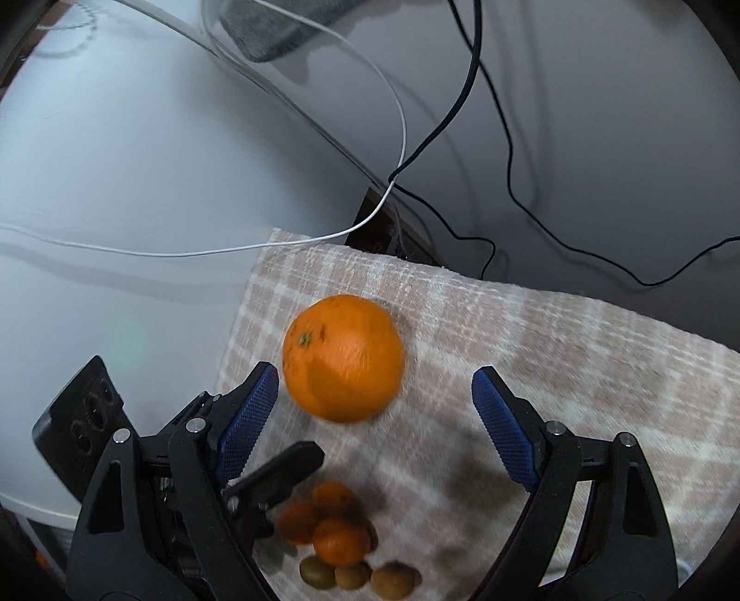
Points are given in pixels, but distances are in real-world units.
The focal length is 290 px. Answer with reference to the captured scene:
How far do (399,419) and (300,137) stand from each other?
31.6 cm

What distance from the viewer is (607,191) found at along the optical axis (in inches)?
7.66

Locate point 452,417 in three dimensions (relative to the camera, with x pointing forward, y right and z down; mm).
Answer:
(136, 42, 66)

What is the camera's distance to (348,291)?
202 mm

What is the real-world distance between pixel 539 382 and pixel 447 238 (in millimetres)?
411

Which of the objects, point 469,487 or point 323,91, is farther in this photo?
point 323,91

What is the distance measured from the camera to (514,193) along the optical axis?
11.46 inches

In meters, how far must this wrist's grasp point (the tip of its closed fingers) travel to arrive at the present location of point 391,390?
0.018

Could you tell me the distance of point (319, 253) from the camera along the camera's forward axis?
23.1 cm

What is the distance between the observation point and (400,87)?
0.204m

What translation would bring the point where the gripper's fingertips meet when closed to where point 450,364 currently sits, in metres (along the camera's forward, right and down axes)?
(0.016, 0.041, 0.002)

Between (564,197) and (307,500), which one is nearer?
(307,500)

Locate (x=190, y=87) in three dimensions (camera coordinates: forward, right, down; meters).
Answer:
(0.182, -0.179, -0.202)

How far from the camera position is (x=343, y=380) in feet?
0.415

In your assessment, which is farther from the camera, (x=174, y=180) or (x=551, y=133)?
(x=174, y=180)

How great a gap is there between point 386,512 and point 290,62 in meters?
0.374

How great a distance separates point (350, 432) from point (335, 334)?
81 millimetres

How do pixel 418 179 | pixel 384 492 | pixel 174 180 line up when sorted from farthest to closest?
1. pixel 418 179
2. pixel 174 180
3. pixel 384 492

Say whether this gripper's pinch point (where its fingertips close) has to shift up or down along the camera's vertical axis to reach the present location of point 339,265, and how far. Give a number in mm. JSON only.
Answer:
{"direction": "up", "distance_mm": 56}

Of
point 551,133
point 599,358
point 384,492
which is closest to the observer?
point 599,358

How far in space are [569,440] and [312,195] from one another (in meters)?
0.351

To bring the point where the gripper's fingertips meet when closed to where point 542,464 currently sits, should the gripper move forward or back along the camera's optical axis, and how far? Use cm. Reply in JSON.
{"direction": "back", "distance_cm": 7.1}

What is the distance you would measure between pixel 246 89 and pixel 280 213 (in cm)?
15.4

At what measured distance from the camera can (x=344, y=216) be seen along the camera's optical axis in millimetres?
386

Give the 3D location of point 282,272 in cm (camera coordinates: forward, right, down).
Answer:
(25.4, -8.3, -1.9)

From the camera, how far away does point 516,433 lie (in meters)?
0.070

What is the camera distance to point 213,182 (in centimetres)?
24.2
